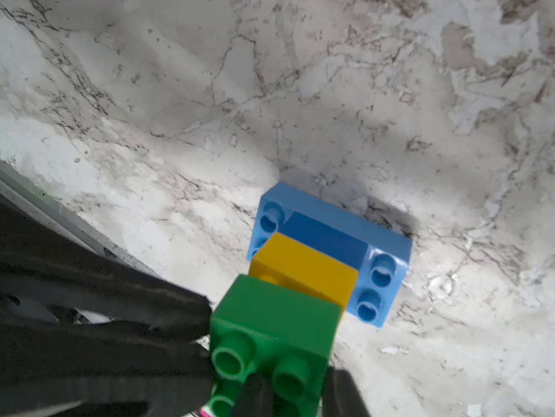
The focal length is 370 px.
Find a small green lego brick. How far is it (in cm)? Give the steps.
Location: (272, 329)
Edges: (210, 348), (324, 375)
Size in pixels = √((324 - 210)² + (375 - 348)²) = 117 px
Actual size ≈ 2.8 cm
Depth = focal length · actual size / size in pixels = 370 · 2.8 / 117 = 8.9 cm
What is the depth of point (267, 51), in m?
0.155
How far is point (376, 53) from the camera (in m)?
0.139
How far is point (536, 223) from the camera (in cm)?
13.5
